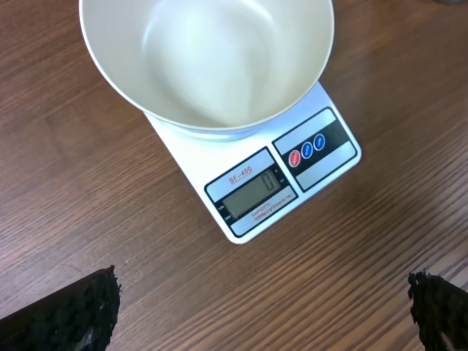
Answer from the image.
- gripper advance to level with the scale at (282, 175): 0.19 m
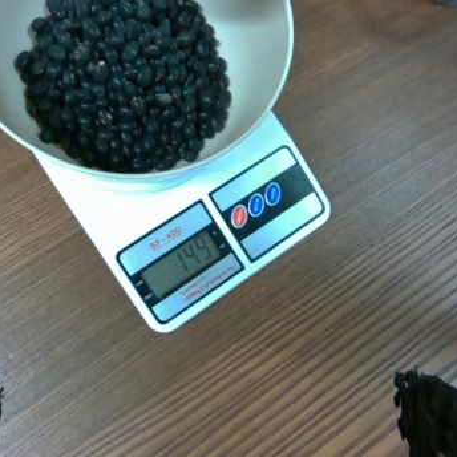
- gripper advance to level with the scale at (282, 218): 0.20 m
